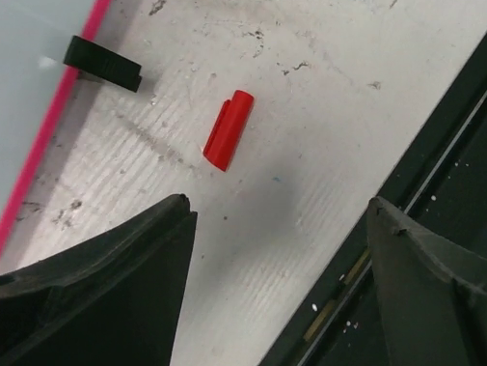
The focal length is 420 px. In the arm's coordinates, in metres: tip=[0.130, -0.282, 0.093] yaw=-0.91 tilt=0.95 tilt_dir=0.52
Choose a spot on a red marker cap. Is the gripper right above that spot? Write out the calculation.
Red marker cap: at (221, 144)
Where the gripper would land: (255, 196)
Error right in the picture ~ -0.020 m
Error up in the picture ~ 0.027 m
Picture right, in the arm's axes = (cos(yaw), sin(yaw)) = (cos(-0.91), sin(-0.91)) = (0.614, -0.790)
Picture up, in the arm's axes = (-sin(yaw), cos(yaw)) = (0.790, 0.614)
Move = error right * picture right + error up * picture up = -0.020 * (0.614, -0.790) + 0.027 * (0.790, 0.614) = (0.009, 0.032) m
Goal = tip + move = (0.130, -0.282) + (0.009, 0.032) = (0.139, -0.250) m
Length of the move = sqrt(0.009**2 + 0.032**2) = 0.033 m
Lined up (within 0.02 m)? 0.033 >= 0.02, so no
